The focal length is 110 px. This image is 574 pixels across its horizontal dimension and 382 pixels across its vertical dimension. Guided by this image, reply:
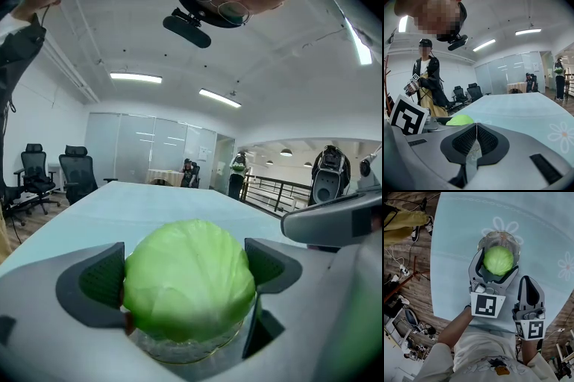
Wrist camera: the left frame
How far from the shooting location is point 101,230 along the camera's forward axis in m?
0.207

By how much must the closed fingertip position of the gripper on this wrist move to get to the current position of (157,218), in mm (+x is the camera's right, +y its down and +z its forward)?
(-98, 31, 210)

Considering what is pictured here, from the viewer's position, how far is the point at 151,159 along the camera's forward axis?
3.109m

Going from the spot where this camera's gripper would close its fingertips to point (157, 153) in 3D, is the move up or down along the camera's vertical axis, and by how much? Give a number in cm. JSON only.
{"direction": "up", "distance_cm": 116.6}

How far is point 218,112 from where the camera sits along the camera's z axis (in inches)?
135.95

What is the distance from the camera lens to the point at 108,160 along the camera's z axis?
264.3 centimetres

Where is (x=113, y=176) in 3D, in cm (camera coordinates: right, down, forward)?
(-219.7, -41.8, 280.1)

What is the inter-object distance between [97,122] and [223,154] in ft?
14.154

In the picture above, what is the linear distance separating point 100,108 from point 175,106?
7.334 ft

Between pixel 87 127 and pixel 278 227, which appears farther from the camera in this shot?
pixel 87 127

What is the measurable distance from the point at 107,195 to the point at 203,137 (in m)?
3.663

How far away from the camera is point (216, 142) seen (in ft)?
12.202

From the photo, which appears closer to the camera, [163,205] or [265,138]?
[163,205]

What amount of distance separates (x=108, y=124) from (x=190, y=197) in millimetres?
3458

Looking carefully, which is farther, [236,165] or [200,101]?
[200,101]

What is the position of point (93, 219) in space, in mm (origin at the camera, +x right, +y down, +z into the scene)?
(-253, 77, 232)

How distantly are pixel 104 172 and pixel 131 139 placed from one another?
3.993 feet

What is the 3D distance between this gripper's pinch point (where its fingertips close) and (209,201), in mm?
491

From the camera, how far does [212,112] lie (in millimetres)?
3382

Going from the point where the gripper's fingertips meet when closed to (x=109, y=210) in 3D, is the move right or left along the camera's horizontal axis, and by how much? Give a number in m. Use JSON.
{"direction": "left", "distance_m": 0.253}

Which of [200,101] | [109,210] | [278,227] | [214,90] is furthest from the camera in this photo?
[200,101]

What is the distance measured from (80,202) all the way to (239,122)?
4965 millimetres

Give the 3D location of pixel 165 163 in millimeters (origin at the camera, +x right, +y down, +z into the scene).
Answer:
(-771, -825, 3292)

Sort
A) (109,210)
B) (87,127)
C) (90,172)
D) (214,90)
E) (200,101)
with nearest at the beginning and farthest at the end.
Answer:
1. (109,210)
2. (90,172)
3. (87,127)
4. (214,90)
5. (200,101)

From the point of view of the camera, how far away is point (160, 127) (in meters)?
2.982

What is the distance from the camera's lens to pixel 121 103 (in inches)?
93.83

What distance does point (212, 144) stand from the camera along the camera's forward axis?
3697 mm
